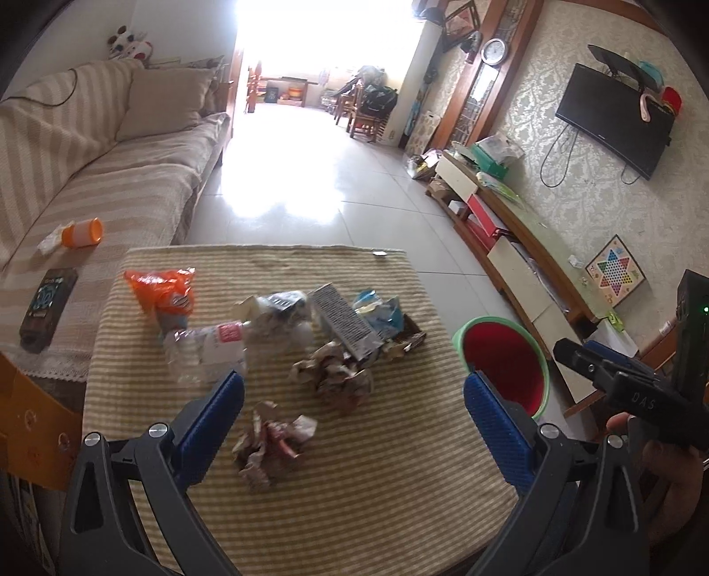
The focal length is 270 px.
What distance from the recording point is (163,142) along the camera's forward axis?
82.8 cm

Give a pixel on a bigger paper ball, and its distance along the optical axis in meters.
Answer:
[337,377], 0.274 meters

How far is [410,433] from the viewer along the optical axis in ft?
1.011

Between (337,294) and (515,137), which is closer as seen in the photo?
(337,294)

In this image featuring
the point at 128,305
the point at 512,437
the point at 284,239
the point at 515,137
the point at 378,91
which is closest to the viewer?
the point at 512,437

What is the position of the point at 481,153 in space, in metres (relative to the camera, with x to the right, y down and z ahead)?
(0.940, -1.090, 1.674)

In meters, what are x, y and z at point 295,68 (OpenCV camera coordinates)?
(-0.941, -3.638, 3.082)

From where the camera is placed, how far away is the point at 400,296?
0.469 metres

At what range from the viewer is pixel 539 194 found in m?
1.434

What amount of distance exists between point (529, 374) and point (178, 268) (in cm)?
72.7

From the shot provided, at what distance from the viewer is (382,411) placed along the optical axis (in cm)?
32.1

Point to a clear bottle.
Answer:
(208, 352)

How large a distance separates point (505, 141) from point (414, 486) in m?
2.235

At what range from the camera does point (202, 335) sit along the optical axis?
251 mm

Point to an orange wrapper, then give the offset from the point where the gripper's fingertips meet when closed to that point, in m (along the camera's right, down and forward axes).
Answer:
(166,295), offset (-0.229, -0.039, 0.143)

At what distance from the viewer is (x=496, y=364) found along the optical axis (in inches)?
23.18

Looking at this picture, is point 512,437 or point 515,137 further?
point 515,137

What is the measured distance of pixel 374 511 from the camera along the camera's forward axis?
0.231m

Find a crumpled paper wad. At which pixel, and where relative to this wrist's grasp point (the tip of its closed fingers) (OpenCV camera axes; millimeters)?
(271, 448), offset (-78, 105, 89)

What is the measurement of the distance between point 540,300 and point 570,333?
234 millimetres

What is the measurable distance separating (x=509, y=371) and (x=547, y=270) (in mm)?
836
